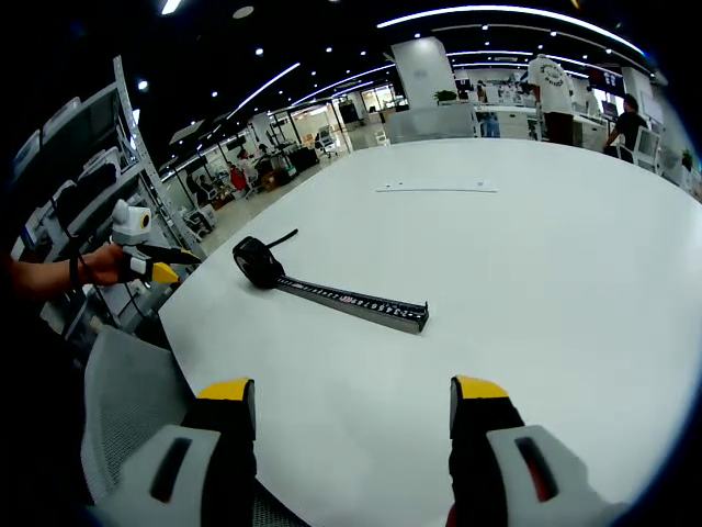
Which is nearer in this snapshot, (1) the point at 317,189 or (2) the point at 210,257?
(2) the point at 210,257

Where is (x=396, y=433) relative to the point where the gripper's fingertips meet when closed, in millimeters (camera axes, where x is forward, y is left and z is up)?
(35, -31, -75)

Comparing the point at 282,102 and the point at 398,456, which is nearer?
the point at 398,456

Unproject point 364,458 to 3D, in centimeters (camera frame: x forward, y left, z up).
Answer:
(14.9, -0.8, -15.7)

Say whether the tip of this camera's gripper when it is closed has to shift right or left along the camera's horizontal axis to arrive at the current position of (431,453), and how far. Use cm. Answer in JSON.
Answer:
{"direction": "right", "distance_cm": 5.7}

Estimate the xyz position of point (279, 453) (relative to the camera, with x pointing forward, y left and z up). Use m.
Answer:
(0.165, 0.074, -0.177)

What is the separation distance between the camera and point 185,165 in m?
4.518

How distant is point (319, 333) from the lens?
10.81 inches

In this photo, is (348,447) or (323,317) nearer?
(348,447)

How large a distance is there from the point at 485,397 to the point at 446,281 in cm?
21.7

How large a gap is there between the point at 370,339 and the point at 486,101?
245.16 inches

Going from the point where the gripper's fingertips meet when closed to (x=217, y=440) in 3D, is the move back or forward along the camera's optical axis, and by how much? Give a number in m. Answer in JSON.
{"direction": "back", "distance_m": 0.077}

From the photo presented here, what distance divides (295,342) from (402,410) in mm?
156

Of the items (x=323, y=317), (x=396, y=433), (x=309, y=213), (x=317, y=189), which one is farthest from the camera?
(x=317, y=189)

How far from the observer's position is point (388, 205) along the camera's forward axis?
0.477 m

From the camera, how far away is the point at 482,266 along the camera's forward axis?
271mm

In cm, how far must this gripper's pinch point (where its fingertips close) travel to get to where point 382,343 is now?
11.5

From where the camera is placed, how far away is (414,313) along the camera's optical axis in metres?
0.235

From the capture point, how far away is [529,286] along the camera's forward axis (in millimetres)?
220

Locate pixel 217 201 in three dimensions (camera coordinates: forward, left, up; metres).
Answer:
(5.055, 3.562, 1.815)

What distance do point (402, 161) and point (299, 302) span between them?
2.058 ft

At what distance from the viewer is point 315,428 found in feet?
0.597

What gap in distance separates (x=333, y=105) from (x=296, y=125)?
1124 millimetres

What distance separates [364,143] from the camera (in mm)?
4207

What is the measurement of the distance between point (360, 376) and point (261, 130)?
6672 mm

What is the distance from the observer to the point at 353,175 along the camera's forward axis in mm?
749

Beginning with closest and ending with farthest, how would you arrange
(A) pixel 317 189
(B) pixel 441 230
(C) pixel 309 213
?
(B) pixel 441 230, (C) pixel 309 213, (A) pixel 317 189
